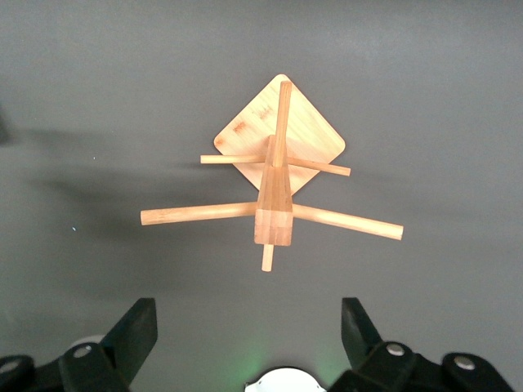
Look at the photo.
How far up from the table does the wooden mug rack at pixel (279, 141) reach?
34.1 cm
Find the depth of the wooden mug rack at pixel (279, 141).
29.7 cm
